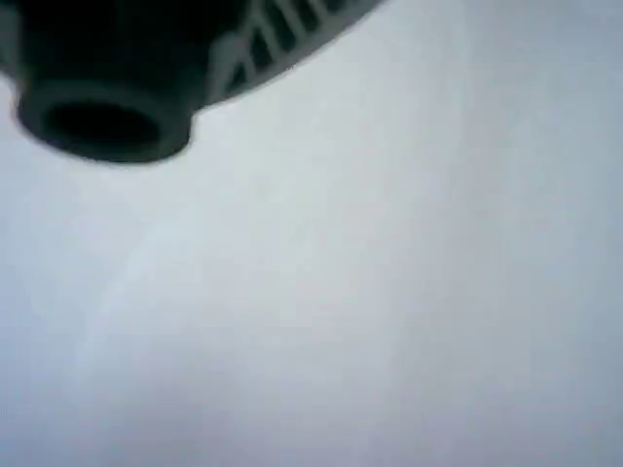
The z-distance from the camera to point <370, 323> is 223mm.
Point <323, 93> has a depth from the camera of 194mm.
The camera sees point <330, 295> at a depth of 219mm.
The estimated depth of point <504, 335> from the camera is 223mm.
